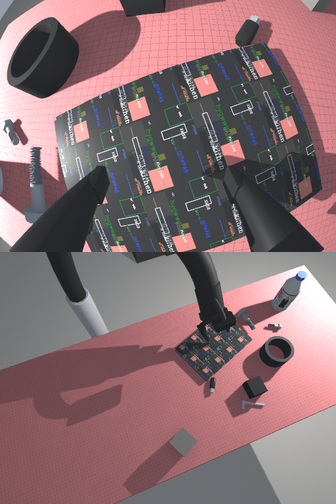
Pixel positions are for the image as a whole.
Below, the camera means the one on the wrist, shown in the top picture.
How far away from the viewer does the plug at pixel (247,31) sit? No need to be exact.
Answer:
13 cm.
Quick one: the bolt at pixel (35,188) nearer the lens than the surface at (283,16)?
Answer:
Yes.
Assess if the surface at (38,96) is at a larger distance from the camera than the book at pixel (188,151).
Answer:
Yes.
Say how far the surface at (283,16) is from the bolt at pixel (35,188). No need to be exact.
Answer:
37 cm.
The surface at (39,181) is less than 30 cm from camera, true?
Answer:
Yes.
